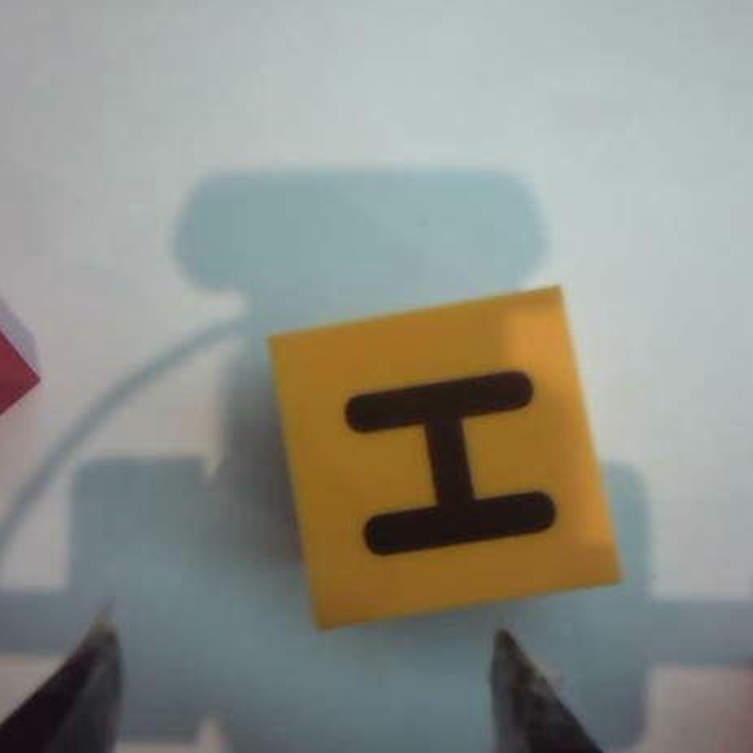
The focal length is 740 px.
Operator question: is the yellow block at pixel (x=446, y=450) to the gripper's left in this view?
No.

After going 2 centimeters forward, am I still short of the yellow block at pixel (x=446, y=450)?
Yes.

